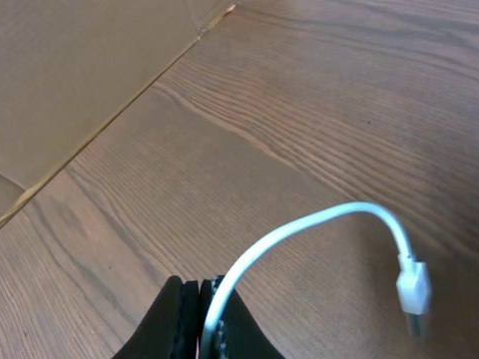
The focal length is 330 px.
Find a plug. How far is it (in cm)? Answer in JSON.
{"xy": [421, 297], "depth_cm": 25.8}
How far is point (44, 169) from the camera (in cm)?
48.8
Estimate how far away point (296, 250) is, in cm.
31.6
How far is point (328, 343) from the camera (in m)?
0.268
